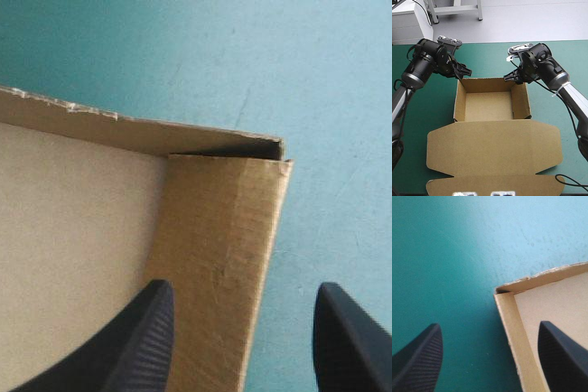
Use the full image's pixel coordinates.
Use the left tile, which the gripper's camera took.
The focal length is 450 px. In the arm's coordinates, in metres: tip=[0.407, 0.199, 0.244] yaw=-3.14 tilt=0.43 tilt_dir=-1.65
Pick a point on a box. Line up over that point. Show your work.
Box: pixel (222, 234)
Where the gripper would land: (235, 282)
Error right in the image ≈ -0.006 m
Error up in the image ≈ 0.019 m
Image right, in the arm's axes = (cos(yaw), sin(yaw)) = (cos(-3.14), sin(-3.14)) = (-1.000, -0.002)
Image up, in the arm's axes = (-sin(yaw), cos(yaw)) = (0.002, -1.000)
Move = error right * image right + error up * image up = -0.006 * (-1.000, -0.002) + 0.019 * (0.002, -1.000) = (0.006, -0.019) m
Target = tip + move = (0.407, 0.199) + (0.006, -0.019) = (0.413, 0.180) m
Length of the move = sqrt(0.006^2 + (-0.019)^2) = 0.01992 m
Lined up already (within 0.02 m)? 0.01992 < 0.02, so yes
